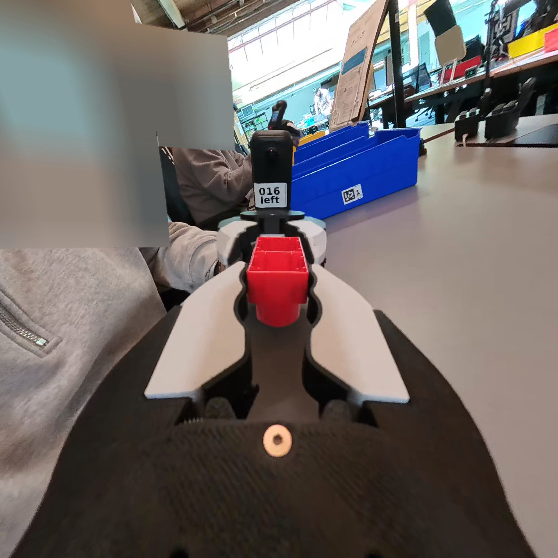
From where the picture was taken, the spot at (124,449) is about 5.2 cm away.
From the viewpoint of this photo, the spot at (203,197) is 109.9 cm away.
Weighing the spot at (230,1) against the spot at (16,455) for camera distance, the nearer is the spot at (16,455).
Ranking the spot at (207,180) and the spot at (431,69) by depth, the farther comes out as the spot at (431,69).
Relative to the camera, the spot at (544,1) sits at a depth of 177.8 cm.
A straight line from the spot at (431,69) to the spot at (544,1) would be 401.9 cm long.
